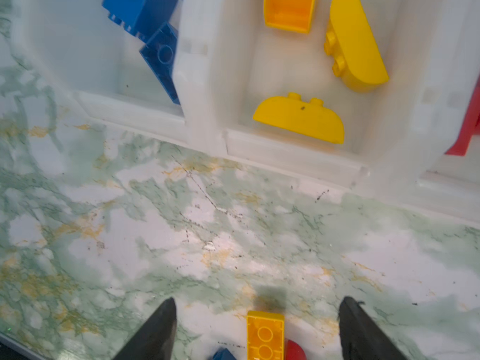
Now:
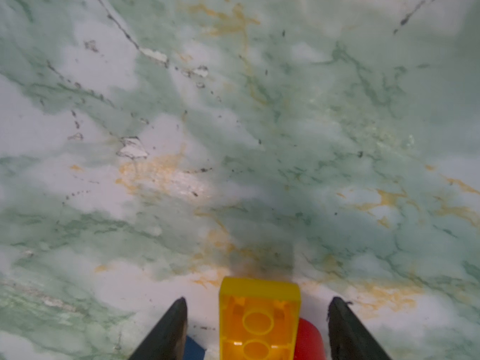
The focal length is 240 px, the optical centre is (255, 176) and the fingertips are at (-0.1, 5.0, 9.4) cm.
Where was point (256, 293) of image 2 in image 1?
[264, 317]
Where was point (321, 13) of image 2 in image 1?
[286, 195]
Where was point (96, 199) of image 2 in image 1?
[190, 269]
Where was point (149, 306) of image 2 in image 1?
[209, 331]
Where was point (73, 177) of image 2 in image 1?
[181, 258]
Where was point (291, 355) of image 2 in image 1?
[283, 357]
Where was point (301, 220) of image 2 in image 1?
[286, 282]
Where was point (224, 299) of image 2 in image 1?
[248, 321]
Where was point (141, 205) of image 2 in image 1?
[210, 272]
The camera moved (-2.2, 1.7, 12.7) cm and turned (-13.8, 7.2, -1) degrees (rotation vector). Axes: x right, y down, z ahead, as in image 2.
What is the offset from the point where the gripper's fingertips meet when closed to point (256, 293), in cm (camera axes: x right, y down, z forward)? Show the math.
Match in image 1: (264, 317)
Lens distortion: small, but non-square pixels can throw off triangulation
Estimated depth ≈ 9.3 cm
Right of the camera ≈ 0.0 cm
Down from the camera ≈ 4.3 cm
From the fingertips = (right, down, depth) - fingertips = (0.0, 4.3, 9.3) - (-0.1, 5.0, 9.4) = (0.1, -0.7, -0.1) cm
Would the fingertips close on that exact spot? yes
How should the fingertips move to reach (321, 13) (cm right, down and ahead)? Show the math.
Match in image 1: (286, 195)
Lens distortion: small, but non-square pixels can throw off triangulation
Estimated depth ≈ 7.9 cm
Right of the camera ≈ 2.2 cm
Down from the camera ≈ -5.0 cm
From the fingertips = (right, down, depth) - fingertips = (2.2, -5.0, 7.9) - (-0.1, 5.0, 9.4) = (2.3, -10.0, -1.5) cm
Would the fingertips close on that exact spot? no
